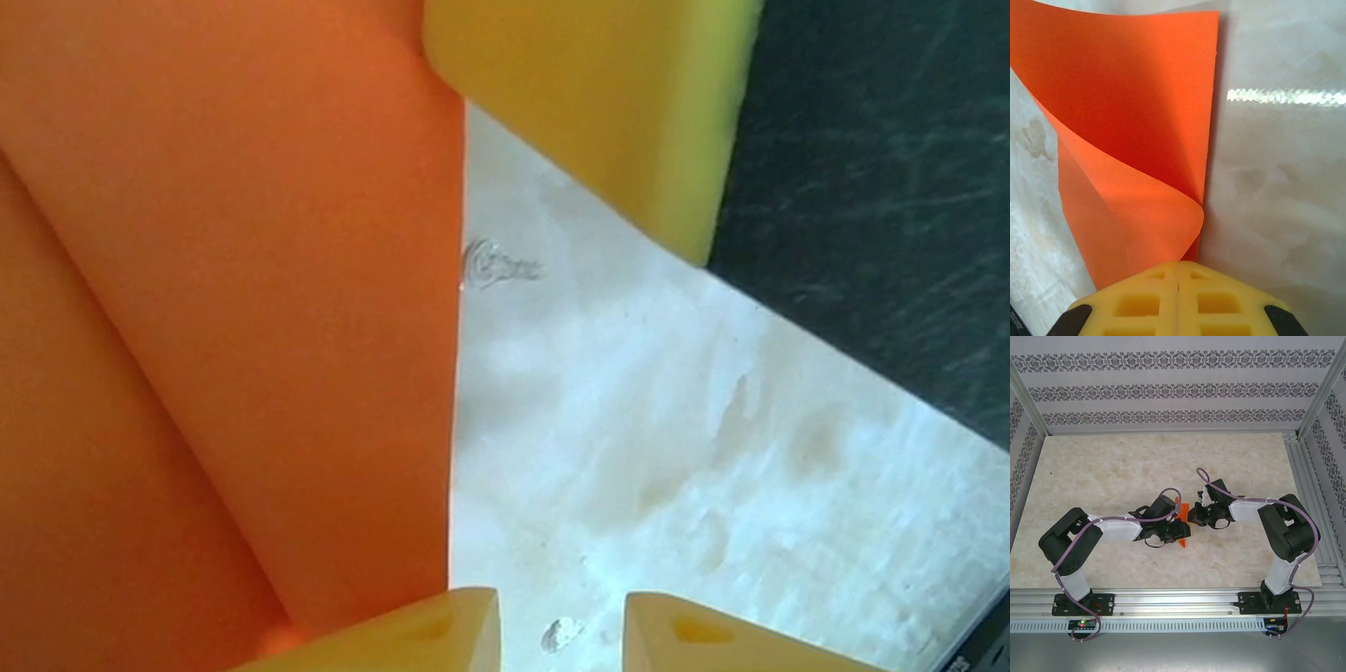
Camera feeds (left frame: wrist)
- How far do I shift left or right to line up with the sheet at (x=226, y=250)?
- Left by 32 mm
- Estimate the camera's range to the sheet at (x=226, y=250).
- 74 mm
